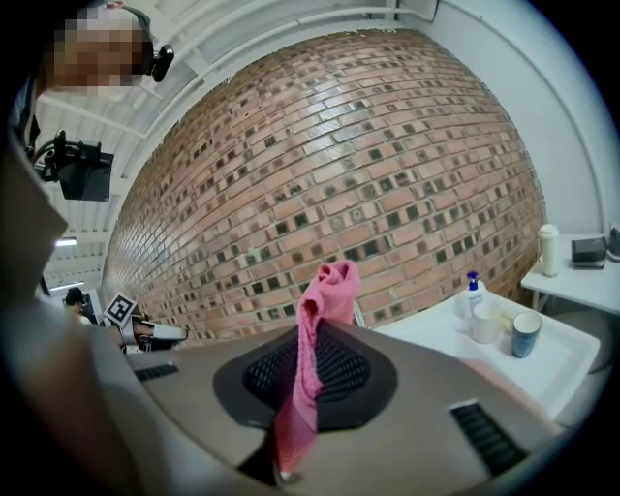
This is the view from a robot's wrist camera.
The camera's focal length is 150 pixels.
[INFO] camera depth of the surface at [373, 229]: 47.3 cm.
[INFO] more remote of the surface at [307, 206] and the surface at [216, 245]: The surface at [216, 245].
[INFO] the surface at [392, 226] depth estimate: 45.9 cm.
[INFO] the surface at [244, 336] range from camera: 60.8 cm.
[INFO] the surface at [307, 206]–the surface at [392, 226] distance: 30.7 cm.
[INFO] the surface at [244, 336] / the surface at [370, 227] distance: 74.1 cm.
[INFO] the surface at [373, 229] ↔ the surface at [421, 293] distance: 30.4 cm.
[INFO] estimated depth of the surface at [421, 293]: 44.5 cm.
